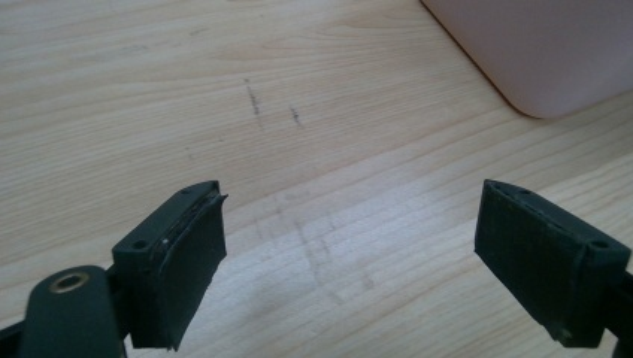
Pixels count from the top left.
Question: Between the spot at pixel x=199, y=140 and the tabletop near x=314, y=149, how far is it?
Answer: 0.07 m

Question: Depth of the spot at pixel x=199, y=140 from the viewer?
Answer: 0.18 m

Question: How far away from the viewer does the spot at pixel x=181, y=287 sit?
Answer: 0.07 m

